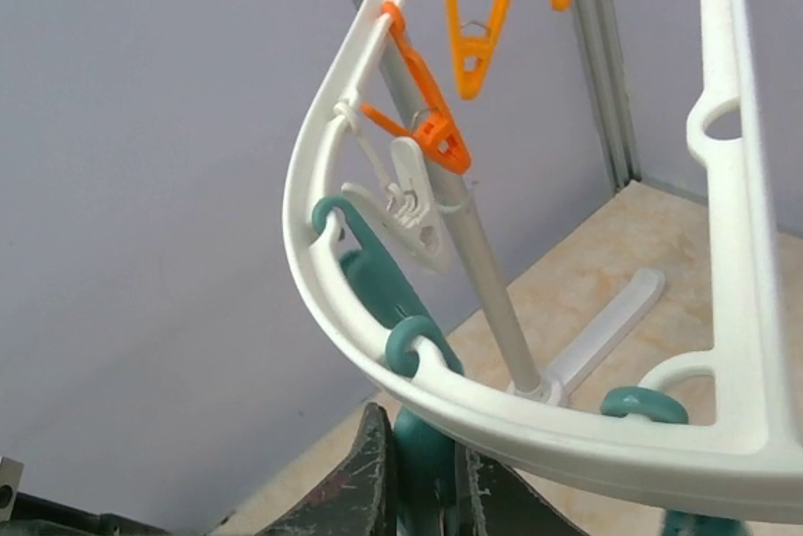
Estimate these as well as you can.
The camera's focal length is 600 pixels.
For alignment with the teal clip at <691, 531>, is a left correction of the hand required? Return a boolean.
False

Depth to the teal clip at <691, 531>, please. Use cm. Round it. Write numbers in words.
Nine centimetres.

